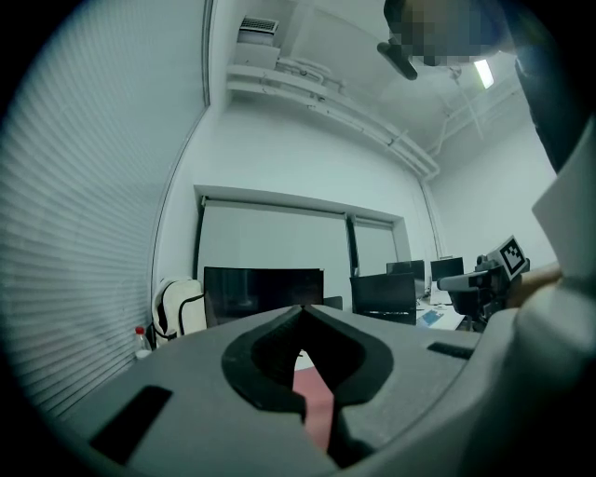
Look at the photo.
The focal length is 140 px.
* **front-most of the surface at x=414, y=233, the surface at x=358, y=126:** The surface at x=358, y=126
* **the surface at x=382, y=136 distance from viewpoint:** 1.47m
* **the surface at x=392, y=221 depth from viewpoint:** 1.66m
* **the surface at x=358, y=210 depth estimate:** 1.36m
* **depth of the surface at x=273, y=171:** 1.08m
